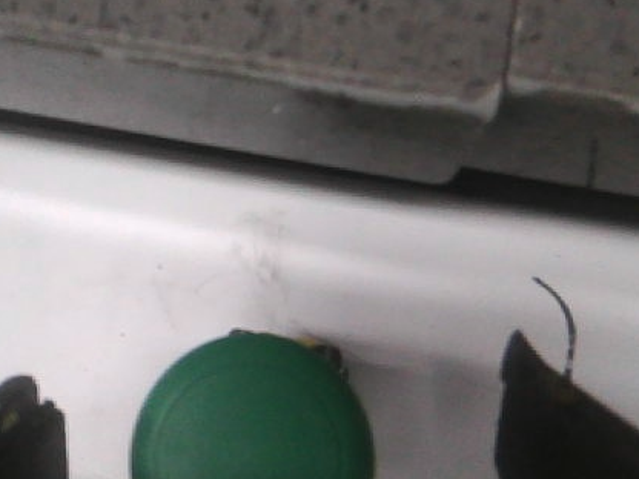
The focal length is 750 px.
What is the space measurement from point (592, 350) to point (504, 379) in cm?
9.0

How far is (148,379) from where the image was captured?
0.193 m

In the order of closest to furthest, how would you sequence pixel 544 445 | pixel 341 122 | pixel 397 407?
pixel 544 445, pixel 341 122, pixel 397 407

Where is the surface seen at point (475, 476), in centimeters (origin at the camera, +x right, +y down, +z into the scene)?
(3.8, 5.8, 19.0)

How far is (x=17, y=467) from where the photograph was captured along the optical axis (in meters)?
0.097

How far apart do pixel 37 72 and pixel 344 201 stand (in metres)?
0.098

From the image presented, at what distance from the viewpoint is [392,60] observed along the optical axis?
111mm

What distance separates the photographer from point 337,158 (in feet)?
0.469

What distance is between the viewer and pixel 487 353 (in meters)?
0.196

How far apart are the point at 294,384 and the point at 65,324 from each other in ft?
0.319

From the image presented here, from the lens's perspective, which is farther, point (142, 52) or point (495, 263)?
point (495, 263)

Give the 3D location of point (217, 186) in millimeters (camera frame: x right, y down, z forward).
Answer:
(-28, -14, 203)

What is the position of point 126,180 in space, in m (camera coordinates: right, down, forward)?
(-0.053, -0.016, 0.203)

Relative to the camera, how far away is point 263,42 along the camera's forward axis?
0.363 feet

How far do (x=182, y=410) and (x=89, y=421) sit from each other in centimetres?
8.1

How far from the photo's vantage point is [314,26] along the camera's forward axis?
111mm

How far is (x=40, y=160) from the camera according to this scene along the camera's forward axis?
203mm

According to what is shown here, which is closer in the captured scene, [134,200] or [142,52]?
[142,52]

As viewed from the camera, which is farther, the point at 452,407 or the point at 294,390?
the point at 452,407

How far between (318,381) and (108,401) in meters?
0.090

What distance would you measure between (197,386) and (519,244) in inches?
4.36

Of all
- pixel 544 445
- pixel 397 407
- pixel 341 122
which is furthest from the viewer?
pixel 397 407

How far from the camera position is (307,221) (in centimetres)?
20.2
